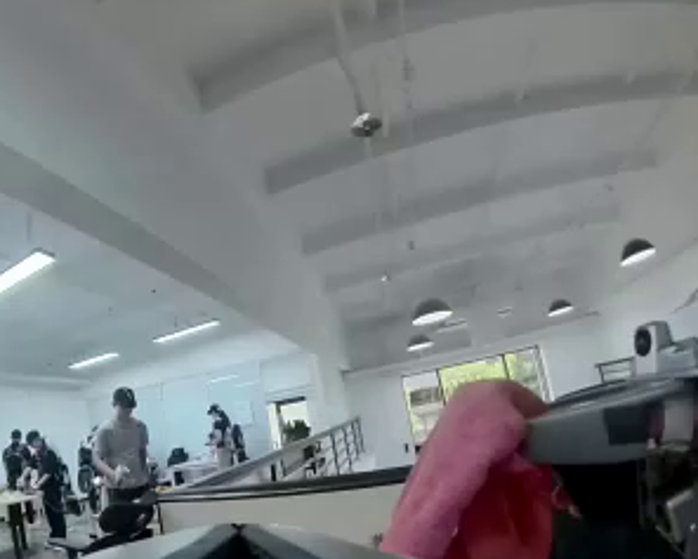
shallower of the spot at pixel (519,369) and the cloth @ (468,491): cloth @ (468,491)
range to the spot at pixel (95,95) (metres): 1.31
camera range to the spot at pixel (12,93) (metres): 0.82
distance from camera to the spot at pixel (31,229) (metres): 2.95
the spot at pixel (319,175) depth (from camera) (metres): 4.02
the spot at pixel (12,277) depth estimate (metres): 2.29
the spot at pixel (265,90) distance from lens (metres): 2.98
Distance (the cloth @ (468,491), the spot at pixel (12,93)) (metres): 1.53
